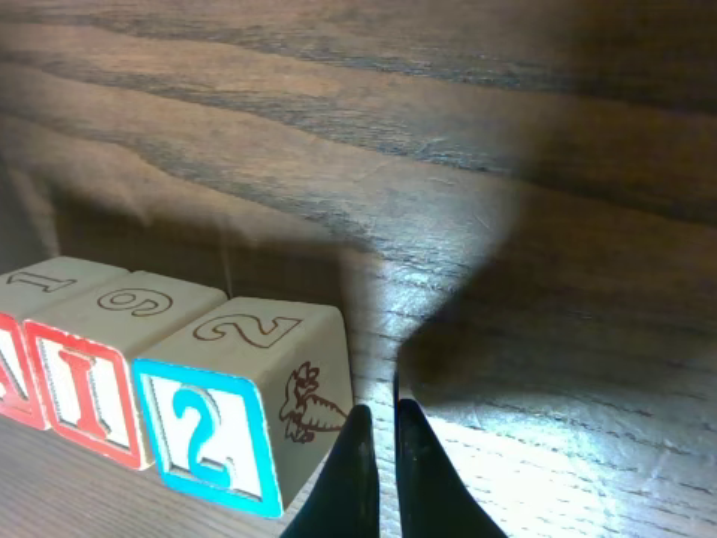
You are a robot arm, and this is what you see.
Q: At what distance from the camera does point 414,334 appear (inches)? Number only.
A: 3.8
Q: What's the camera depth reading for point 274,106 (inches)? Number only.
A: 3.7
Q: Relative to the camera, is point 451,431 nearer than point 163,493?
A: Yes.
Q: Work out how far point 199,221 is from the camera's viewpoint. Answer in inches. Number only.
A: 4.4
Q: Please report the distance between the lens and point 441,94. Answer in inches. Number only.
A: 3.2
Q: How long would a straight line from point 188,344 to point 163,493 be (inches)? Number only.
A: 3.6
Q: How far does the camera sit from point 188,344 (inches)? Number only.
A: 3.6
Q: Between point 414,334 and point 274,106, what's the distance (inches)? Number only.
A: 2.1
